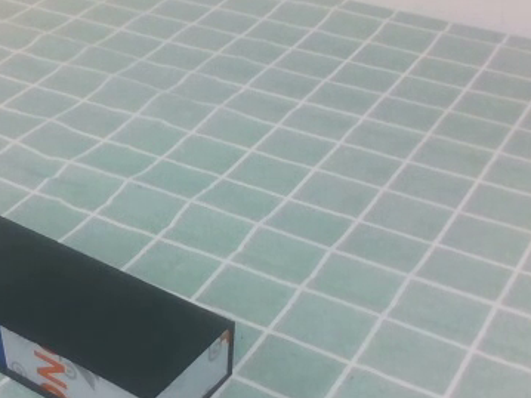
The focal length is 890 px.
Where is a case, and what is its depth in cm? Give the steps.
Pixel: (61, 327)
Opposite edges: (24, 384), (93, 259)
Apparent size = √((93 - 24)² + (384 - 259)²) = 143 px
True size ≈ 7.5 cm
Depth = focal length × true size / apparent size = 890 × 7.5 / 143 = 46.7 cm
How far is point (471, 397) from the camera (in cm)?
45.0
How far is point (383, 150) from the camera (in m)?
0.63
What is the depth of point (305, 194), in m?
0.59
